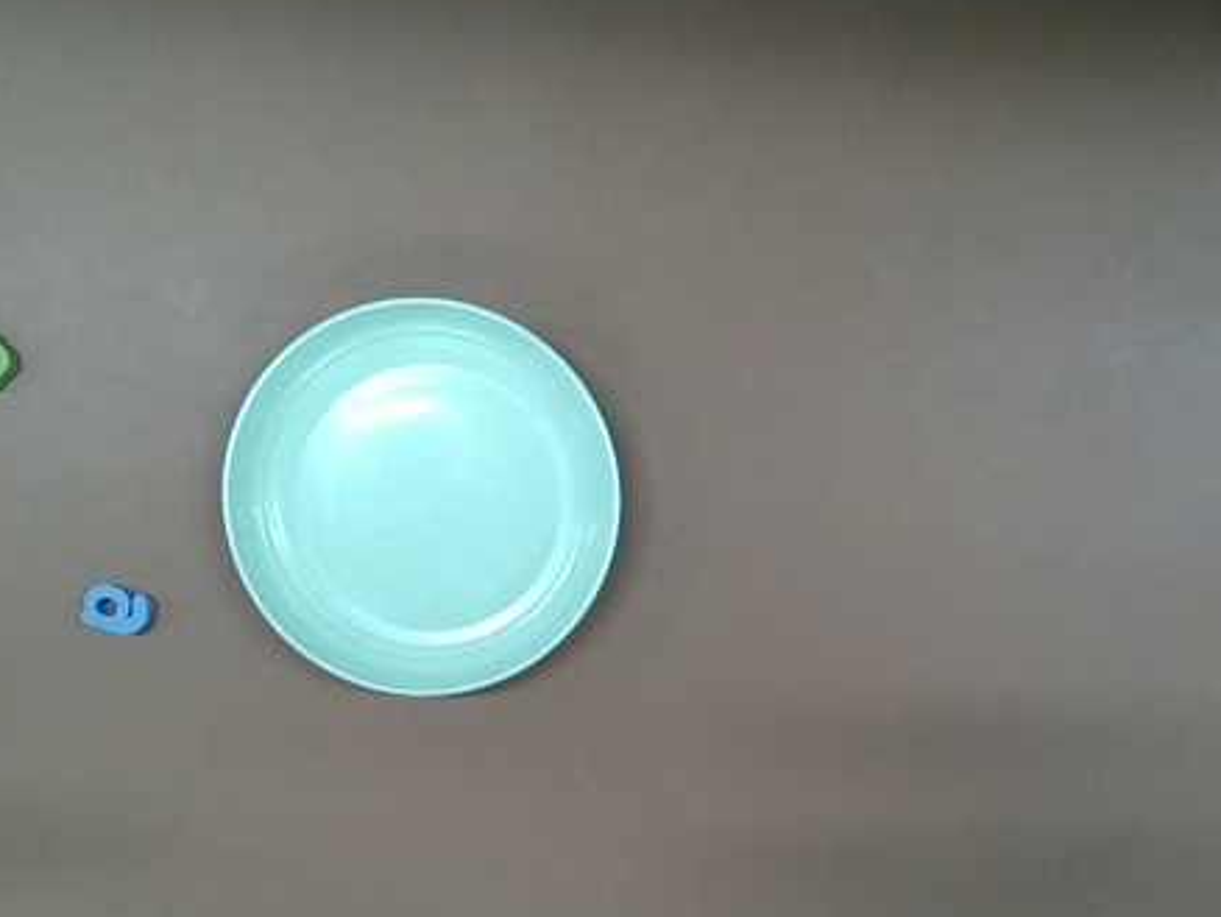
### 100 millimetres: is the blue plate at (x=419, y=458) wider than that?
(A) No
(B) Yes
B

